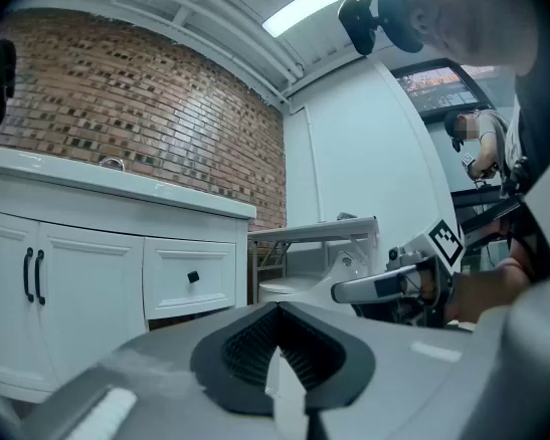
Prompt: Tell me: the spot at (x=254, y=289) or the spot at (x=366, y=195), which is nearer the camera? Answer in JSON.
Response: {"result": "spot at (x=254, y=289)"}

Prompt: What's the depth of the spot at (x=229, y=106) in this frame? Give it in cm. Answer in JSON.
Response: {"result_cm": 115.8}

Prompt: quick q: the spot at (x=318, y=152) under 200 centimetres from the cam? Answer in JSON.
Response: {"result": true}

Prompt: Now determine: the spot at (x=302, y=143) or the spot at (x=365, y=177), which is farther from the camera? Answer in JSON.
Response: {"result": "spot at (x=302, y=143)"}

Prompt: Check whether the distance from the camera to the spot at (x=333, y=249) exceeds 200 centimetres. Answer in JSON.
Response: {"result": false}

